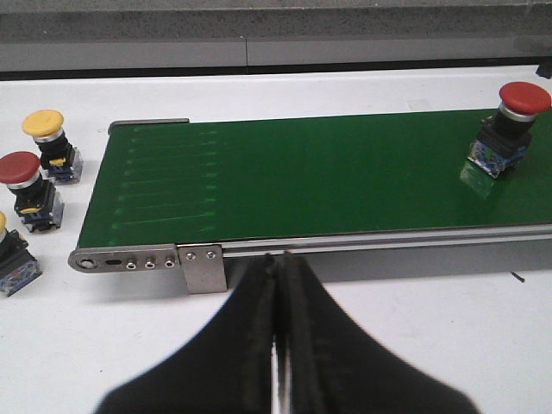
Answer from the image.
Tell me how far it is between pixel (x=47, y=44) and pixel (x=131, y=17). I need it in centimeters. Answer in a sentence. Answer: Pixel (x=47, y=44) and pixel (x=131, y=17) are 12 centimetres apart.
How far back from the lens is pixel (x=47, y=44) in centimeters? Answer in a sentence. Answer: In camera coordinates, pixel (x=47, y=44) has a depth of 56 centimetres.
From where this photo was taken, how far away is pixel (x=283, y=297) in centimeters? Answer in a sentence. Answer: Seen from the camera, pixel (x=283, y=297) lies at a depth of 10 centimetres.
